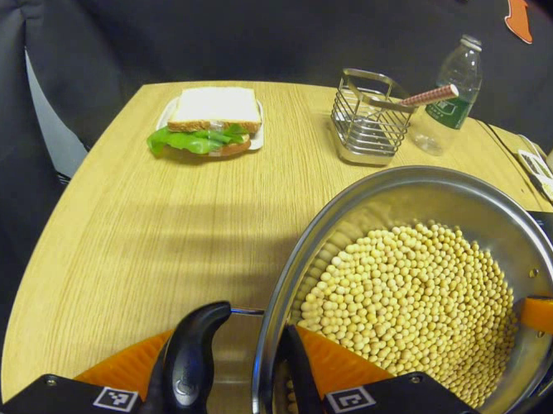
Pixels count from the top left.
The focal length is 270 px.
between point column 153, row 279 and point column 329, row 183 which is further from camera point column 329, row 183
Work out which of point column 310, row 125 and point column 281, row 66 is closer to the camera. point column 310, row 125
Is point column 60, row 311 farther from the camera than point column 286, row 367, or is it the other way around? point column 60, row 311
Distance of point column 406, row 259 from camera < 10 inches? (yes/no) yes
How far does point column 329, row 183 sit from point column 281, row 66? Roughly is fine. 13 inches
